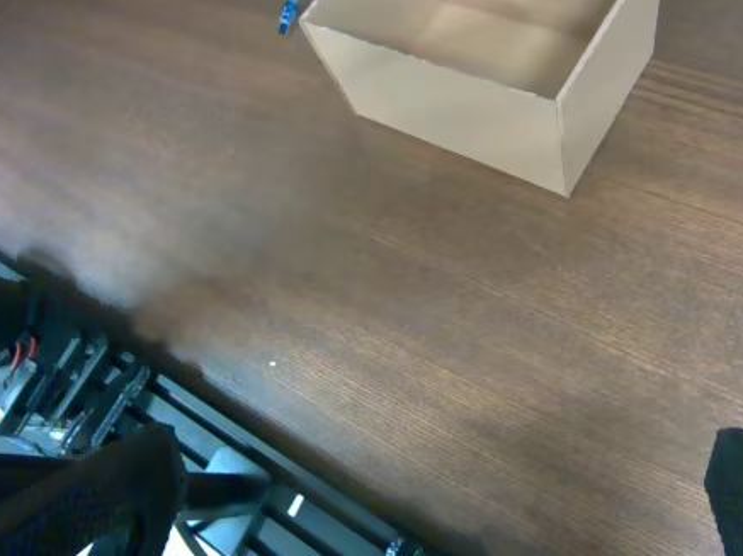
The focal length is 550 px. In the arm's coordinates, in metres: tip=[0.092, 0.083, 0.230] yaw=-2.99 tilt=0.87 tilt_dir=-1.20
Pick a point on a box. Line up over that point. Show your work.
Box: pixel (480, 39)
Going straight down, the gripper lands at: (555, 478)
Error right in the image ≈ -0.036 m
Error up in the image ≈ 0.333 m
Image right, in the arm's axes = (cos(yaw), sin(yaw)) = (cos(-2.99), sin(-2.99)) = (-0.989, -0.151)
Image up, in the arm's axes = (-sin(yaw), cos(yaw)) = (0.151, -0.989)
Move = error right * image right + error up * image up = -0.036 * (-0.989, -0.151) + 0.333 * (0.151, -0.989) = (0.086, -0.324) m
New position = tip + move = (0.092, 0.083) + (0.086, -0.324) = (0.178, -0.241) m
Distance to move = sqrt(0.086^2 + (-0.324)^2) = 0.335 m
Lined up before the move (within 0.02 m)? 0.335 >= 0.02, so no
